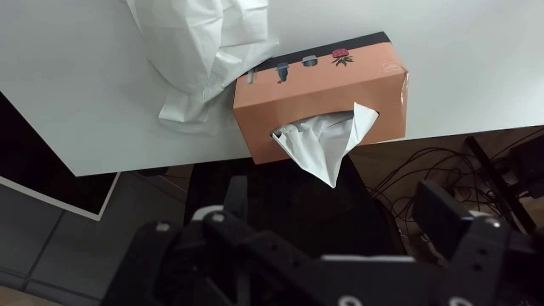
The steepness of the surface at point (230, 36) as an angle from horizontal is 14°.
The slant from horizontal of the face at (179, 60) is 30°.
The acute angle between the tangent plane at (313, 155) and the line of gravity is 6°.
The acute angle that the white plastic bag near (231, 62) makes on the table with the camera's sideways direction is 38°.
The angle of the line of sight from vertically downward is 44°.
